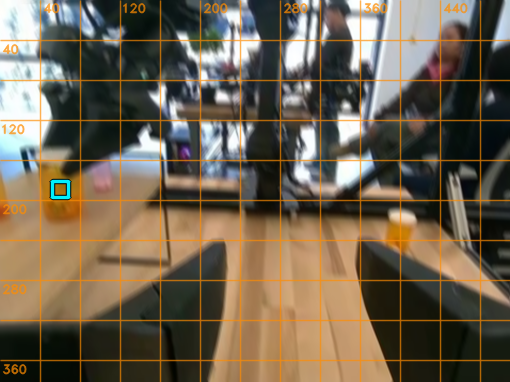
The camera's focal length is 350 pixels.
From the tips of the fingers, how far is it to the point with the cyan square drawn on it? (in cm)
Close to 32.7 centimetres.
